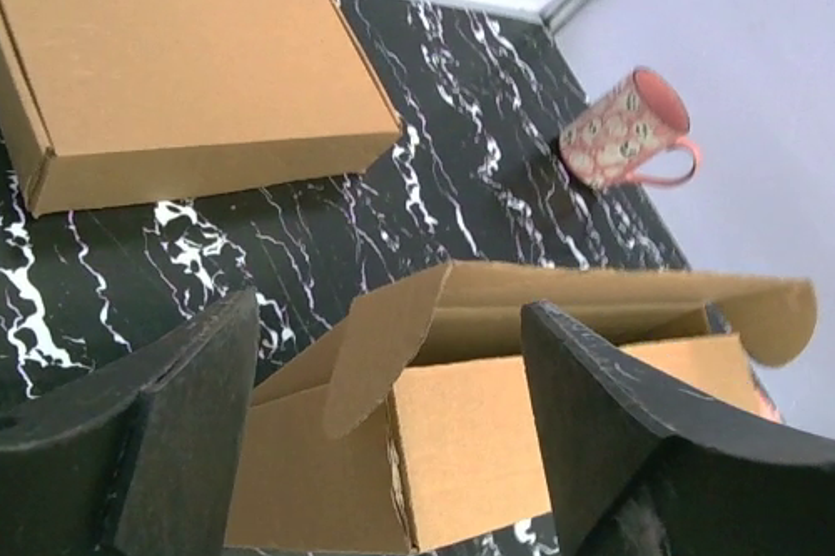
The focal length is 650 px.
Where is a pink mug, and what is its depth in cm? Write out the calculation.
Pixel: (638, 122)
Edge pixels: (588, 184), (684, 106)
Apparent size = sqrt((684 - 588)^2 + (184 - 106)^2) = 124 px
True size ≈ 13.1 cm
Distance from the camera = focal length * true size / apparent size = 650 * 13.1 / 124 = 68.7 cm
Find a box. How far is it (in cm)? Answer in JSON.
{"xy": [156, 65], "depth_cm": 40.3}
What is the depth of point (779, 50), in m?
0.76
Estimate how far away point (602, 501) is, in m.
0.09
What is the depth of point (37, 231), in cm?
37.3
